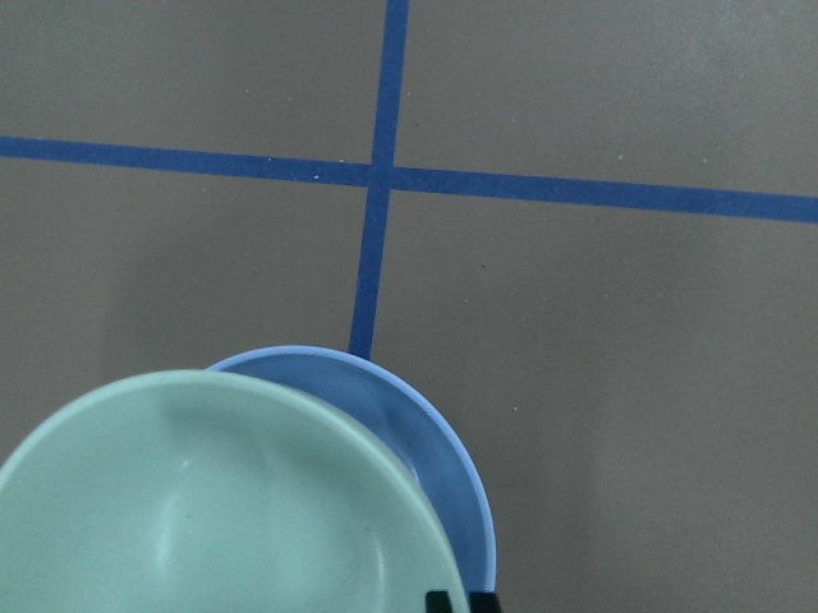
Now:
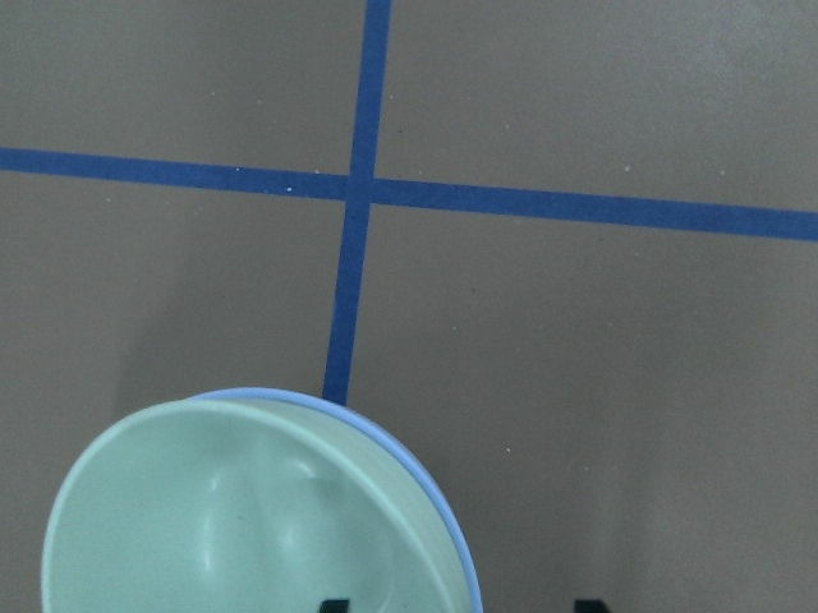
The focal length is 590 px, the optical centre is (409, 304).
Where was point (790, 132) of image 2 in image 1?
[764, 124]
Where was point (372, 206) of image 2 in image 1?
[392, 191]
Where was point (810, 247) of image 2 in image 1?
[783, 226]
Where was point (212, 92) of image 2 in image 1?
[245, 89]
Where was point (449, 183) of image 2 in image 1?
[461, 170]
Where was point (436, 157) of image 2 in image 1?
[449, 147]
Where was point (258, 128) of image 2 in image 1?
[288, 121]
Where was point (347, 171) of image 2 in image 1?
[368, 160]
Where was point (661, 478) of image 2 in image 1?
[651, 432]
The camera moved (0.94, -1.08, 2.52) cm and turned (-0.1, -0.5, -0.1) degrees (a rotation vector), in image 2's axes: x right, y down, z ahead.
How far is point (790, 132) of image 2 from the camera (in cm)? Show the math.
In image 1: (764, 124)
Lens distortion: small
With the camera's turn undone = (764, 124) rotated by (0.1, 0.5, 0.1) degrees = (772, 123)
Disparity in x = 772 - 790 = -18 px
Pixels from centre = 772 - 409 = 363 px
Depth = (focal length × move right - pixels from centre × move ahead) / disparity = (590 × 0.94 - 363 × 2.52) / (-18) = (554.6 - 914.76) / (-18) = -360.16 / (-18) = 20.0 cm
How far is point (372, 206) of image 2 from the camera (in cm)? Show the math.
In image 1: (392, 191)
Lens distortion: small
With the camera's turn undone = (392, 191) rotated by (0.1, 0.5, 0.1) degrees = (397, 190)
Disparity in x = 397 - 372 = 25 px
Pixels from centre = 397 - 409 = -12 px
Depth = (focal length × move right - pixels from centre × move ahead) / disparity = (590 × 0.94 - (-12) × 2.52) / 25 = (554.6 - (-30.24)) / 25 = 584.84 / 25 = 23.4 cm
